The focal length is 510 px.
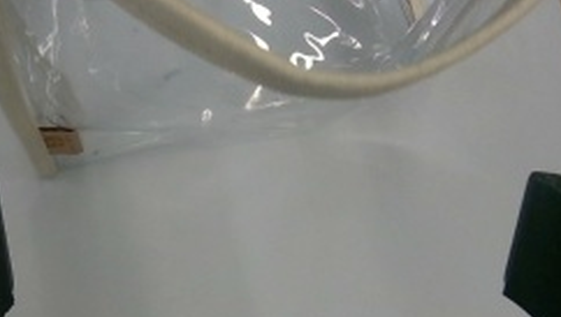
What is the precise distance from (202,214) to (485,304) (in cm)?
17.1

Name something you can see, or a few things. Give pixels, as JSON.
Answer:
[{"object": "bag", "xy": [219, 28]}]

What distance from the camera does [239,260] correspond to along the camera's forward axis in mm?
286

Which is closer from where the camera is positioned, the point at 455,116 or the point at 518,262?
the point at 518,262

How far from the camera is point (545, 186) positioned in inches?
3.38

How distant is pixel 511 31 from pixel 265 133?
16.7cm

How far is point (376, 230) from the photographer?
0.300 metres

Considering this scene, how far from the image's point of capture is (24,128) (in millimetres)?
221

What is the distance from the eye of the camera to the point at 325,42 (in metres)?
0.319

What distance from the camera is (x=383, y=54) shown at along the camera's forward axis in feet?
1.057

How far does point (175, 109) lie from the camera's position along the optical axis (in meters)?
0.299

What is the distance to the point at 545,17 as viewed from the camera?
1.116 ft

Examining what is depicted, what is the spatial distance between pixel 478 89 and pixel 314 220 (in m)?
0.130

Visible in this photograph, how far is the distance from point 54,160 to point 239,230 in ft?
0.377

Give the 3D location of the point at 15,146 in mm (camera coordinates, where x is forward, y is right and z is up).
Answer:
(282, -156, 7)

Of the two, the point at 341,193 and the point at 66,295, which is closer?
the point at 66,295

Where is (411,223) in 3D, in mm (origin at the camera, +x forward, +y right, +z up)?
(304, 76, -39)

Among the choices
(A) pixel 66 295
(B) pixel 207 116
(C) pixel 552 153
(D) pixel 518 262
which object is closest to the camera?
(D) pixel 518 262
